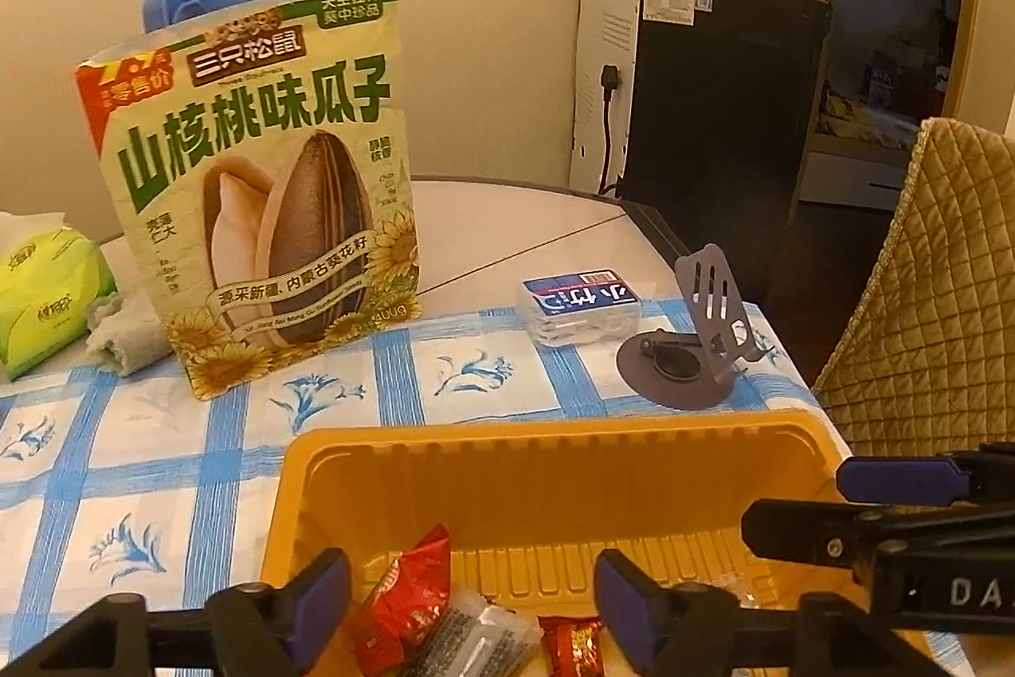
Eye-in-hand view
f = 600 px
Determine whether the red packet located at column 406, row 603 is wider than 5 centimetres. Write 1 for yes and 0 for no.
0
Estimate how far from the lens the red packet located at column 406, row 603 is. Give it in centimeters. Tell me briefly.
Roughly 24.3 centimetres.
